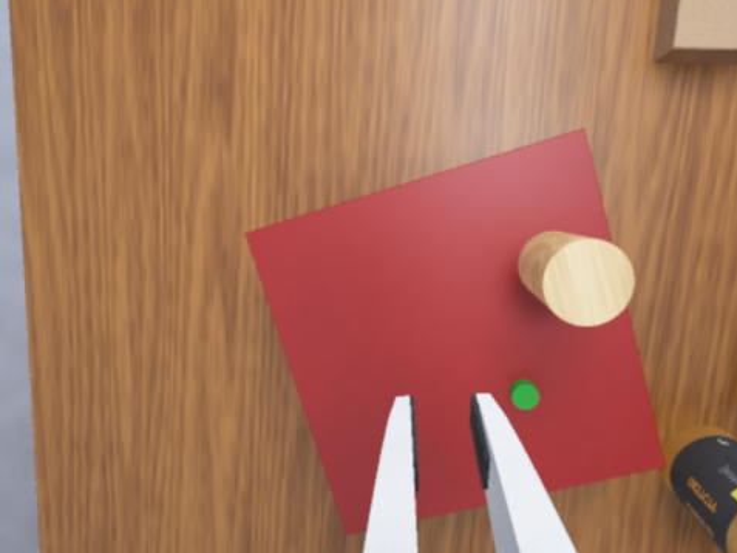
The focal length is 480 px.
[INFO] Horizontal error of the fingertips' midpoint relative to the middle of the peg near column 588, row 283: 63 millimetres
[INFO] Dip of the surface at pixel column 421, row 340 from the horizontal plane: 0 degrees
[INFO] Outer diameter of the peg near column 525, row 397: 14 millimetres
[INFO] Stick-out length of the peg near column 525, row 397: 8 millimetres
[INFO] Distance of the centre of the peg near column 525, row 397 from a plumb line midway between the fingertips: 64 millimetres
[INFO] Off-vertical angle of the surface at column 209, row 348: 90 degrees
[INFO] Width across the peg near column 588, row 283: 35 millimetres
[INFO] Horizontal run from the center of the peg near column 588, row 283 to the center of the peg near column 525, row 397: 71 millimetres
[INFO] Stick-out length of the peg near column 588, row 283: 62 millimetres
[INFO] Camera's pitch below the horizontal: 78 degrees
